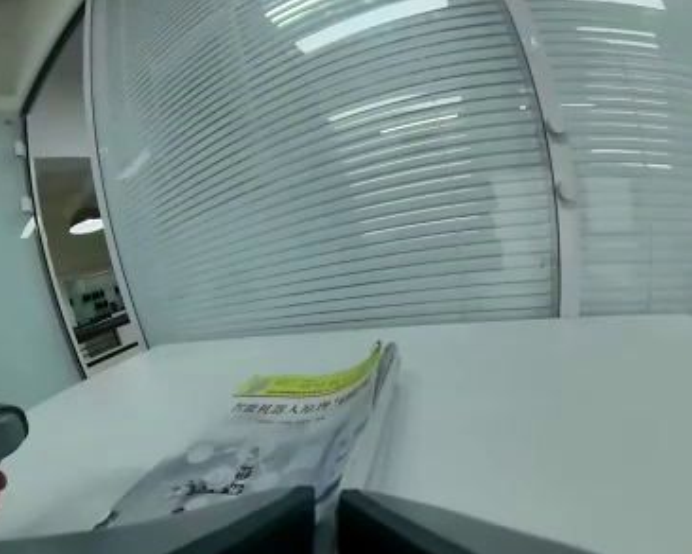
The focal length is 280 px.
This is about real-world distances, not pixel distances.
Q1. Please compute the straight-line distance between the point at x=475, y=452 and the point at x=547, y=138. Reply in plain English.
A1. Approximately 436 millimetres.

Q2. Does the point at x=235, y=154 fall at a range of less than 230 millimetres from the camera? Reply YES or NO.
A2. NO

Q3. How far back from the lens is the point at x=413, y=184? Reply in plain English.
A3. Approximately 465 millimetres.

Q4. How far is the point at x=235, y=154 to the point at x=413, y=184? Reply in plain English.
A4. ~363 millimetres

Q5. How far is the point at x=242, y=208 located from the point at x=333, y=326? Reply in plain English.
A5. They're about 307 millimetres apart.

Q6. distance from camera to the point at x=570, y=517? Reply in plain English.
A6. Depth: 97 millimetres.

